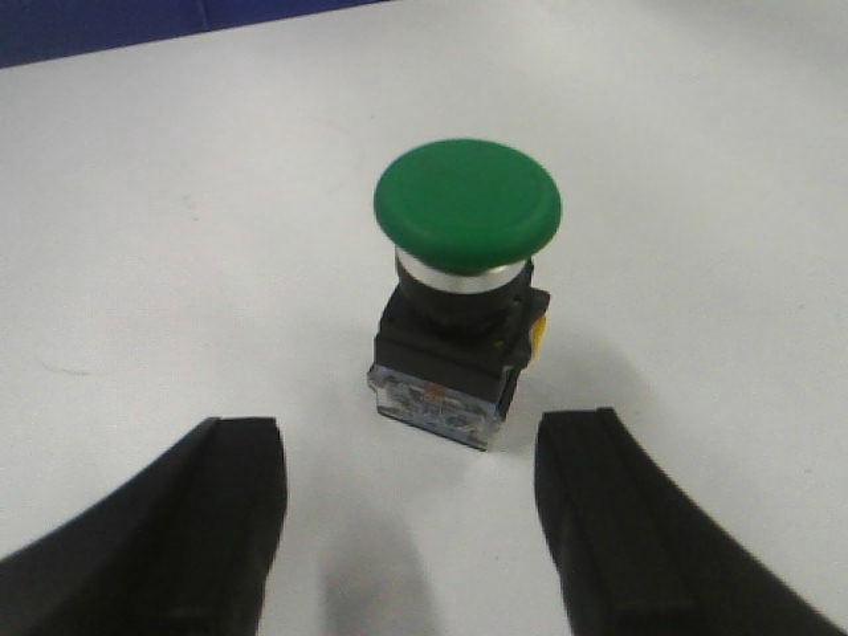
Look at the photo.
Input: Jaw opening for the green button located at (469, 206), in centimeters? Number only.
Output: 3.5
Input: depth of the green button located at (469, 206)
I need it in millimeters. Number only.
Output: 124
